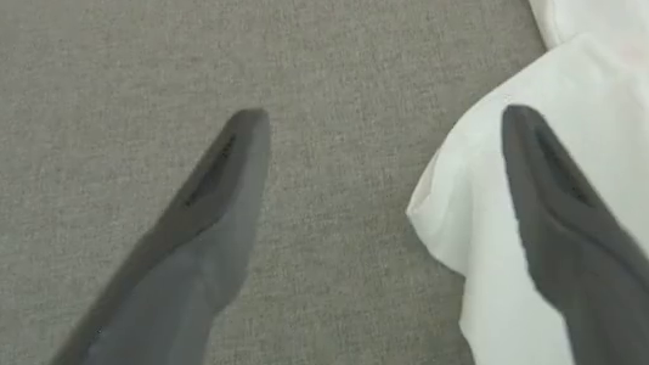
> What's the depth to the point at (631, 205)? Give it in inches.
Maybe 8 inches.
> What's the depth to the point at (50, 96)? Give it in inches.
Maybe 10 inches.
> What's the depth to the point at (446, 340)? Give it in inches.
Maybe 8 inches.
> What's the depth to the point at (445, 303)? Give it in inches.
Maybe 8 inches.
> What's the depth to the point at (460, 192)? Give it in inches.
Maybe 8 inches.
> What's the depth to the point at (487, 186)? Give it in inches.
Maybe 8 inches.
